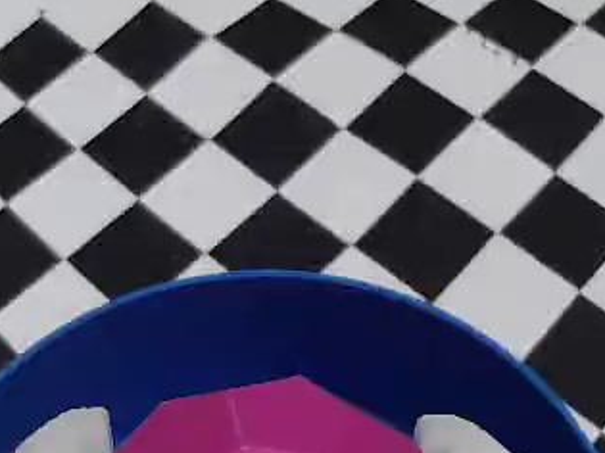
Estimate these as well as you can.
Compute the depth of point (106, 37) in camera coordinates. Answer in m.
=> 0.241 meters
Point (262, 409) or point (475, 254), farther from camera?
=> point (475, 254)
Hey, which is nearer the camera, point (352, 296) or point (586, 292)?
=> point (352, 296)
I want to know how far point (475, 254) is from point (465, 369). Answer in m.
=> 0.052 meters
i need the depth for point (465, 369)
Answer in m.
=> 0.153 meters
